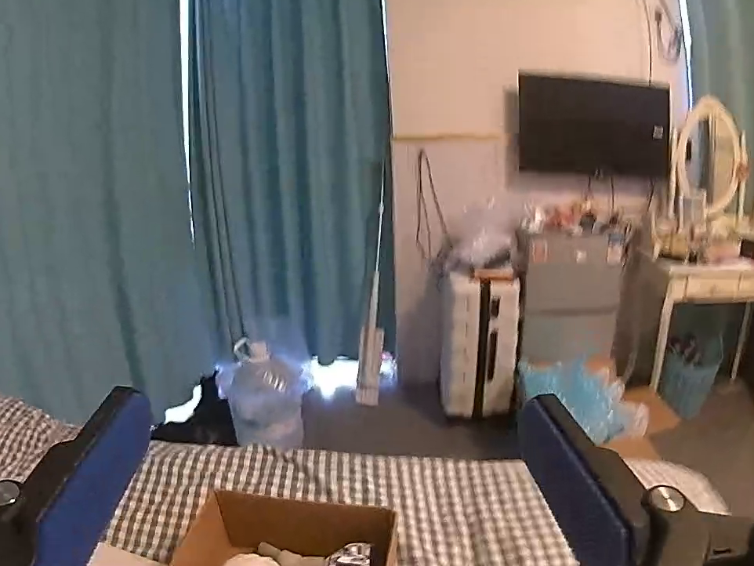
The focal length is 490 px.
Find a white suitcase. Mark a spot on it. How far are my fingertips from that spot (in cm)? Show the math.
Where the fingertips would meet: pixel (340, 392), depth ≈ 12.9 cm
White suitcase: pixel (478, 310), depth ≈ 172.0 cm
Ahead = object depth − fingertip depth = 172.0 − 12.9 = 159.1 cm
Right of the fingertips ≈ 51.9 cm
Down from the fingertips ≈ 15.4 cm
Total distance = √(ahead² + right² + down²) = √(159.1² + 51.9² + 15.4²) = 168.1 cm
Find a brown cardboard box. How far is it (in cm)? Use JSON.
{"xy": [230, 526], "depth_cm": 53.1}
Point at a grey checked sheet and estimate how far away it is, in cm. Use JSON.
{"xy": [478, 536], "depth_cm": 54.2}
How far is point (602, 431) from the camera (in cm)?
125.9
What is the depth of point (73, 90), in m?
1.351
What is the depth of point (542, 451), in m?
0.098
